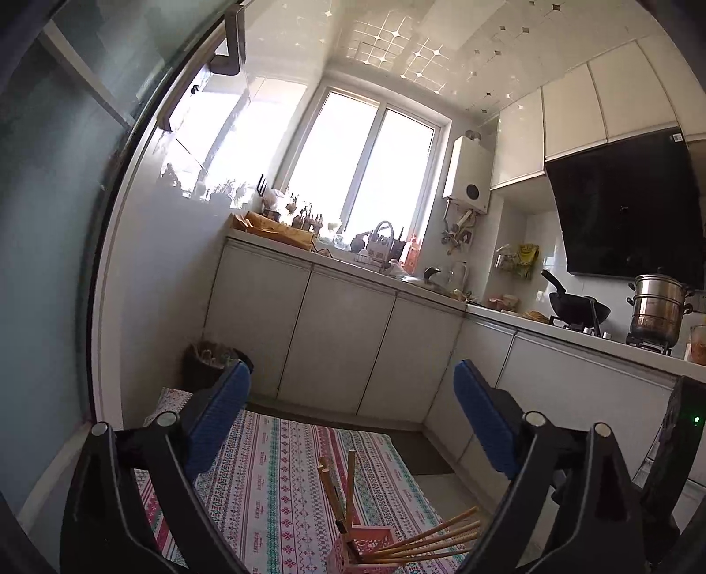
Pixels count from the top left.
Point <355, 239> — depth? Answer in mm. A rough figure will do. Number only.
1811

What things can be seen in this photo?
There are wooden sticks in a pink basket on a patterned cloth, a trash bin, pale cabinets, a cluttered counter, a window, a white water heater, a black pan, a steel steamer pot and a black range hood.

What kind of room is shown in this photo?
A home kitchen

Is the camera more than 400mm away from the wok seen at <578, 307>? Return a boolean.
True

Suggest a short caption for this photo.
Robot gripper facing a bright kitchen

